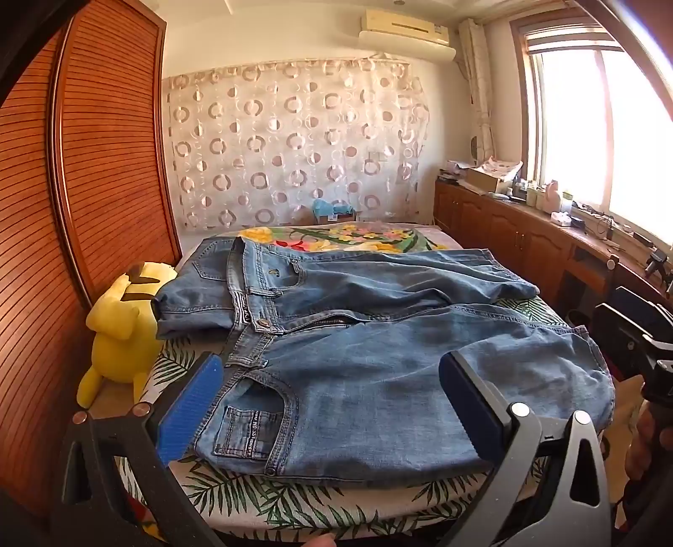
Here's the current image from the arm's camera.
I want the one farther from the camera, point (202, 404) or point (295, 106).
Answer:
Point (295, 106) lies farther out.
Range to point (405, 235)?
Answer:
I'd estimate 1.40 metres.
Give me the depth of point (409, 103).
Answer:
Roughly 1.75 metres from the viewpoint.
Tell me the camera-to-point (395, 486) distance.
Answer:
I'd estimate 0.17 metres.
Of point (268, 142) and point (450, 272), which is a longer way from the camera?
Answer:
Probably point (268, 142).
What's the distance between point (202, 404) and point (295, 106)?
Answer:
Looks like 2.17 metres.
